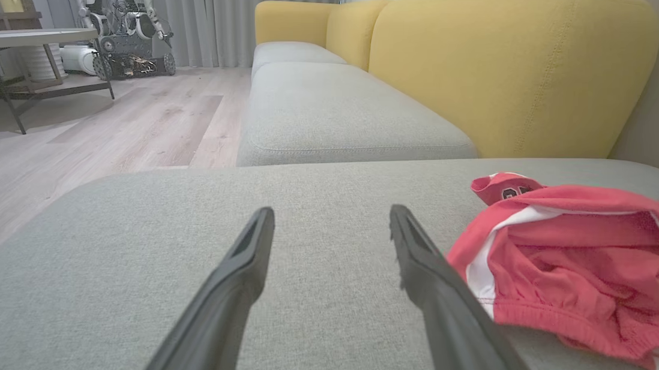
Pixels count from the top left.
Estimate how far from the lens pixel 88,170 is. Measure in centimeters.
116.7 centimetres.

Does the shorts seen at 576,261 sit beyond the 36 centimetres mark from the camera?
No.

Is the yellow backrest seen at 510,63 more than 96 centimetres from where the picture was taken?
No.

